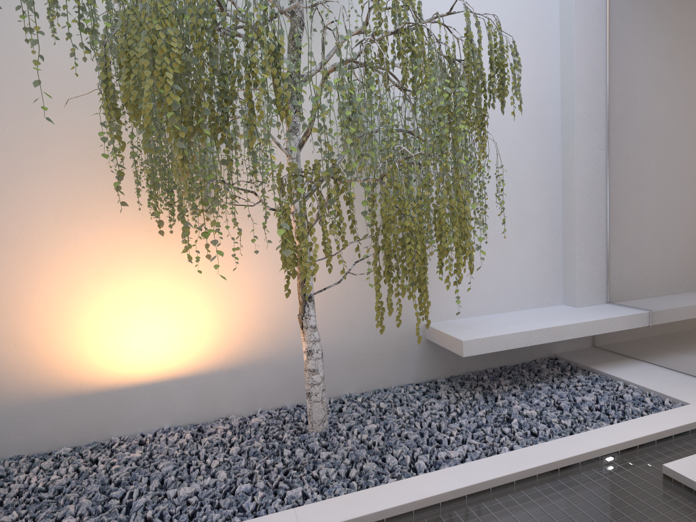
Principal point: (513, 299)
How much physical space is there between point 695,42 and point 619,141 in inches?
34.8

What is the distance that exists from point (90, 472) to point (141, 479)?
308 mm

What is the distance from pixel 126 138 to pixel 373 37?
5.40 ft

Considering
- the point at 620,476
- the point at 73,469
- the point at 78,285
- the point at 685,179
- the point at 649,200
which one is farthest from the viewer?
the point at 649,200

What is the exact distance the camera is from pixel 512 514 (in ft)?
7.40

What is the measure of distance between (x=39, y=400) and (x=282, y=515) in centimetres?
185

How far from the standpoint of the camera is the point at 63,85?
2.94 meters

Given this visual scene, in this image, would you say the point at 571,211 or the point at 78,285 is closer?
the point at 78,285

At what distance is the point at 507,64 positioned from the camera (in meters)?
2.84

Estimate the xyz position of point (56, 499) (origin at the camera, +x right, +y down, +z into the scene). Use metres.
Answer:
(-2.01, 0.90, 2.56)

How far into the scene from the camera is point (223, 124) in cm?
204

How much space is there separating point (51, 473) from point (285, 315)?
54.0 inches

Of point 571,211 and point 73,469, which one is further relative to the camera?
point 571,211

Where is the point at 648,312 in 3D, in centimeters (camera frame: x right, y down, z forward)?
(100, 10, 408)

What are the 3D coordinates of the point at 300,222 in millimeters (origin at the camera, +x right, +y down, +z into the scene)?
(-811, -298, 2210)

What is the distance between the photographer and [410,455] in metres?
2.81

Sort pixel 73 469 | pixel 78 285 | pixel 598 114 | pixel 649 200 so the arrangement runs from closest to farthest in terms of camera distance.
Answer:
pixel 73 469, pixel 78 285, pixel 649 200, pixel 598 114

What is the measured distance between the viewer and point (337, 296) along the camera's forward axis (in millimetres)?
3721

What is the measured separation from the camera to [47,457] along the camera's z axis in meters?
3.02

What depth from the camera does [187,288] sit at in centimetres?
331

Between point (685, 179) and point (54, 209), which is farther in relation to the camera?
point (685, 179)

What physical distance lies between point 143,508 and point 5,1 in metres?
2.56

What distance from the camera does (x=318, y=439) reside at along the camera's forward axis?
3.07 metres
